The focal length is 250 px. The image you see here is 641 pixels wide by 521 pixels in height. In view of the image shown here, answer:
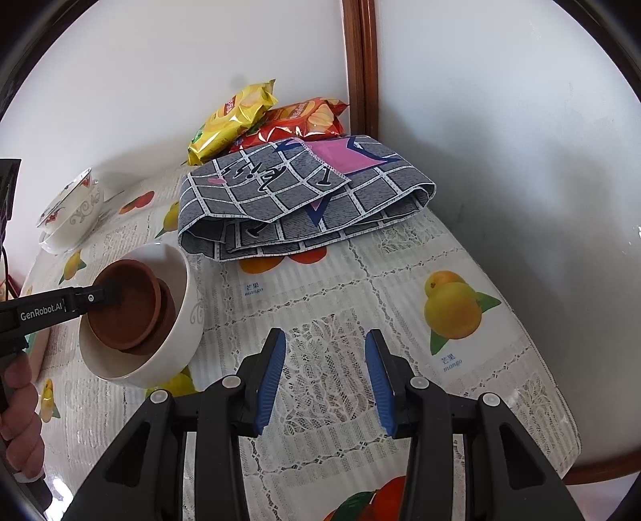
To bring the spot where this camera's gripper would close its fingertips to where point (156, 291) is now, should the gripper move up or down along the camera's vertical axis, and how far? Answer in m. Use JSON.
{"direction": "up", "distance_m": 0.023}

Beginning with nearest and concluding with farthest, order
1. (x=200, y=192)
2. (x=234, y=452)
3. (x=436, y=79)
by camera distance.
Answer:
1. (x=234, y=452)
2. (x=200, y=192)
3. (x=436, y=79)

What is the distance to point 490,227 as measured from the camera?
1.029 ft

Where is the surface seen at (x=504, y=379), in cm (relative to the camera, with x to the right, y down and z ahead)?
(13.8, 8.2, 14.0)

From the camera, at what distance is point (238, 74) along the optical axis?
0.36 meters

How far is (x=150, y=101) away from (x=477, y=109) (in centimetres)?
59.5

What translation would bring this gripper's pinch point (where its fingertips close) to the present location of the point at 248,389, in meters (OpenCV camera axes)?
(-0.027, 0.003, -0.055)

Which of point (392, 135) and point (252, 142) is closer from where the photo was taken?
point (252, 142)

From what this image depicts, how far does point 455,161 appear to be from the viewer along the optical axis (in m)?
0.33

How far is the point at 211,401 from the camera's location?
6.5cm

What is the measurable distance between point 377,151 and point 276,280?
0.20m

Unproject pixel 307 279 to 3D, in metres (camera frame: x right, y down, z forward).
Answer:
(-0.016, 0.005, 0.214)

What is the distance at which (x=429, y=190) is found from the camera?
216mm

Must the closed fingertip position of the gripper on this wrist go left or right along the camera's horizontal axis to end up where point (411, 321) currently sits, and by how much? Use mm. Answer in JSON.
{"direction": "right", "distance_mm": 66}

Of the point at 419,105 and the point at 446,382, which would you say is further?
the point at 419,105

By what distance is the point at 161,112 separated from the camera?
34.7cm

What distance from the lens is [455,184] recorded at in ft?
1.17

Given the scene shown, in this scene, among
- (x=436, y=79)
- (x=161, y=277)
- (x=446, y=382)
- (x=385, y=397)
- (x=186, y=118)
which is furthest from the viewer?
(x=186, y=118)

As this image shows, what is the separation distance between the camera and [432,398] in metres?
0.07

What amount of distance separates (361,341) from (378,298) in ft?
0.13

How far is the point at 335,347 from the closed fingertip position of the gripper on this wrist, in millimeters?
48

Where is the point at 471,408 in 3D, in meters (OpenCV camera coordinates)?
(0.051, 0.047, 0.065)

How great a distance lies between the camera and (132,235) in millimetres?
284

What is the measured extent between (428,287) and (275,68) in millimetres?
516

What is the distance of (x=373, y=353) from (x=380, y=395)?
0.072 feet

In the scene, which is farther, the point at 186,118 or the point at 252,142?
the point at 186,118
